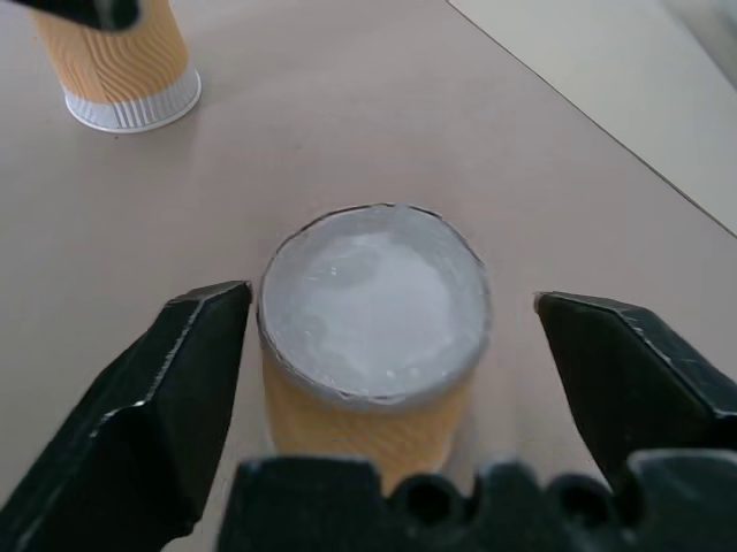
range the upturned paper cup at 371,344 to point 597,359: 41 mm
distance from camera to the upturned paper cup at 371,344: 88 mm
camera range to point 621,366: 72 mm
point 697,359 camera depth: 64 mm
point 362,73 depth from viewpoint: 287 mm
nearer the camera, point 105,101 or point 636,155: Point 105,101
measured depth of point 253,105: 264 mm
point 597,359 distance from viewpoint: 80 mm
